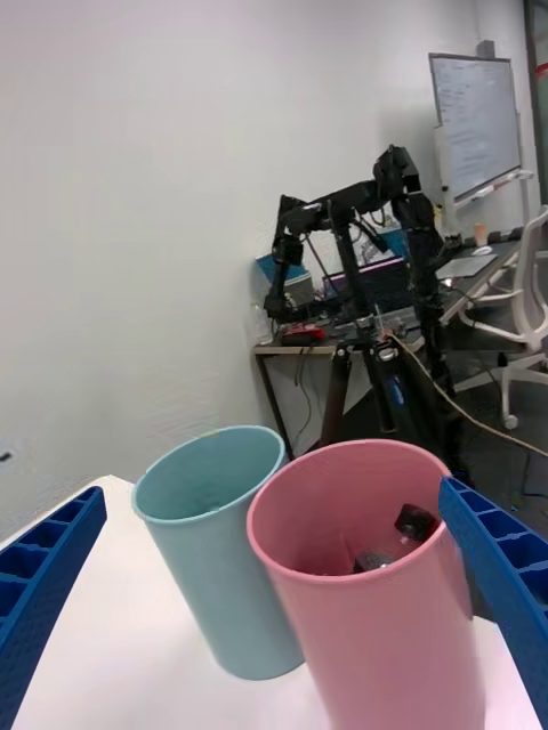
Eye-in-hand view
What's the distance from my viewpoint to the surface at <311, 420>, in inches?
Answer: I'd estimate 93.4 inches.
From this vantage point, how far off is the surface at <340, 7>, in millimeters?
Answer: 2516 millimeters.
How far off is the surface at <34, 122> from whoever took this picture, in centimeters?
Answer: About 139.0 centimeters.
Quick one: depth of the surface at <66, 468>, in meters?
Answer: That's 1.481 meters.
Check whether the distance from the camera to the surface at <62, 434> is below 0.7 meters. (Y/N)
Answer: N
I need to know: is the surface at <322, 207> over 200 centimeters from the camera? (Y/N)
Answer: N
